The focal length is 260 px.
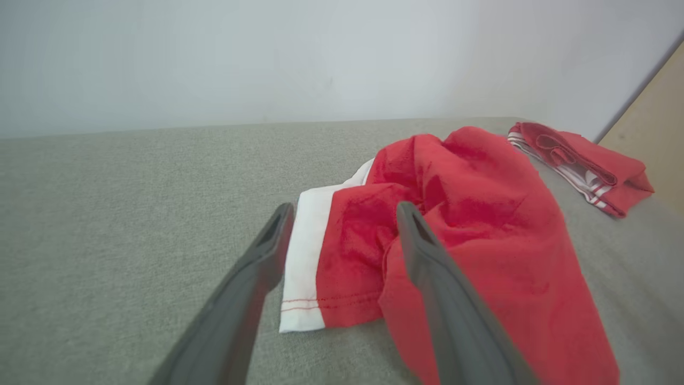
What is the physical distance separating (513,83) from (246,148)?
0.712 m

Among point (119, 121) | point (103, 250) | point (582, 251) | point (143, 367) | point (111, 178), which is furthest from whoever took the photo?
point (119, 121)

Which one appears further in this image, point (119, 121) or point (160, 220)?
point (119, 121)

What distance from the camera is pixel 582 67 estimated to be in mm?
705

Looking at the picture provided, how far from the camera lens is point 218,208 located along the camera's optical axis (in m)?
0.202

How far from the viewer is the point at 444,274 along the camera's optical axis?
7.6 centimetres

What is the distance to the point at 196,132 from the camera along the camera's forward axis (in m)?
0.276

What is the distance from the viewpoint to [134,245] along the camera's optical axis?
16.7 centimetres

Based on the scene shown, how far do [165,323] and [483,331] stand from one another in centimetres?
15.9

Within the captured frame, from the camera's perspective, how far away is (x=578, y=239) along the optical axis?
0.284 m

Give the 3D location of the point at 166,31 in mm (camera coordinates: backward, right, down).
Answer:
(-343, -247, -243)

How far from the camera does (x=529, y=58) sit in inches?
24.25

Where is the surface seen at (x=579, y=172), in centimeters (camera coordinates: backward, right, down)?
(-35.8, 33.7, -4.8)

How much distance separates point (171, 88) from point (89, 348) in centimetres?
39.5

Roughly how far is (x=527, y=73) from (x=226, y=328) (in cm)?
85.6

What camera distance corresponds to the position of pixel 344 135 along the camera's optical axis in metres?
0.336

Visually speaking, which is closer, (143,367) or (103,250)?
(143,367)

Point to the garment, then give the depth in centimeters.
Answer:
(470, 224), 15.3 centimeters
